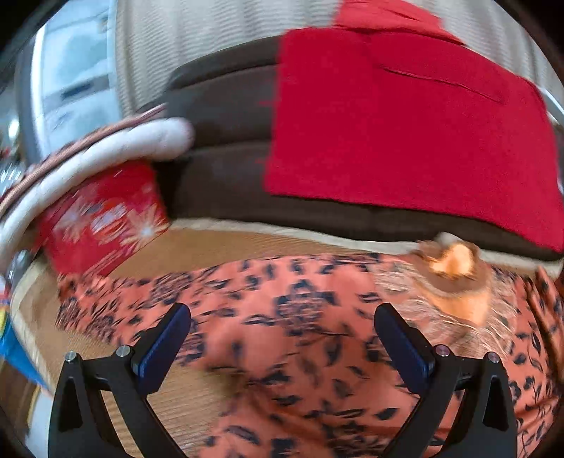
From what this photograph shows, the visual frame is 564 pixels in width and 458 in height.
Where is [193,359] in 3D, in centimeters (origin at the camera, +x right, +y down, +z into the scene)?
(-9.2, 12.3, 18.8)

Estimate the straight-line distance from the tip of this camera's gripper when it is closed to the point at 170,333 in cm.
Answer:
6.9

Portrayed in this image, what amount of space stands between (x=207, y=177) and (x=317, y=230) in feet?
0.879

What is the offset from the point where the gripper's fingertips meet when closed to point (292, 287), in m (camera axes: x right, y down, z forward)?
(0.013, 0.020, 0.124)

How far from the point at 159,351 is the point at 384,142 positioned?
1.420 ft

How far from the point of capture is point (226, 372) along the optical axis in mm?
178

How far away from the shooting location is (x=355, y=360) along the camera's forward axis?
184mm

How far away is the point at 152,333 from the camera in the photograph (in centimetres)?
7.8

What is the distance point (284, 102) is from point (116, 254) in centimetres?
46.4

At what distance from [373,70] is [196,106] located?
1.523 feet

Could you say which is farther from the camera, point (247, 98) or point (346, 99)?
point (247, 98)

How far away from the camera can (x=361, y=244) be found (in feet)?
1.239

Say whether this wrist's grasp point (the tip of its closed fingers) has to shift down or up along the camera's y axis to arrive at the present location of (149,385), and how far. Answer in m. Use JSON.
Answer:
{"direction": "down", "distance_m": 0.021}

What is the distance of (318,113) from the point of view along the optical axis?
0.373m

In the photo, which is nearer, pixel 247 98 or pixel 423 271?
pixel 423 271

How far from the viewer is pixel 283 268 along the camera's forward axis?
0.277 meters

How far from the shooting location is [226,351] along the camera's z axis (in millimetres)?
189

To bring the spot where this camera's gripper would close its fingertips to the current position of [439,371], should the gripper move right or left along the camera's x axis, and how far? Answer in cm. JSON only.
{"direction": "right", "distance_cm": 5.6}

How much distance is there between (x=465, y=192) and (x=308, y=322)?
1.235 feet

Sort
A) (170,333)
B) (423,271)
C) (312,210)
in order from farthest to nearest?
(312,210), (423,271), (170,333)

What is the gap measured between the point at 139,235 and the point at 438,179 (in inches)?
23.94

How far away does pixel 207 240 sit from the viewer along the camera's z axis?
15.36 inches

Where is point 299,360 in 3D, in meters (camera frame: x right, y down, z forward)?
(0.017, 0.116, 0.189)

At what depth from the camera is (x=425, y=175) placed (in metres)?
0.325

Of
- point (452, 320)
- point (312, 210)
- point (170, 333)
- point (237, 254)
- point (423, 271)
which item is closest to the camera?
point (170, 333)

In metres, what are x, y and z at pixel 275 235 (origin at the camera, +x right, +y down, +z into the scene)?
(-0.011, -0.012, 0.389)

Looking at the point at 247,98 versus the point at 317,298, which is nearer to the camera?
the point at 317,298
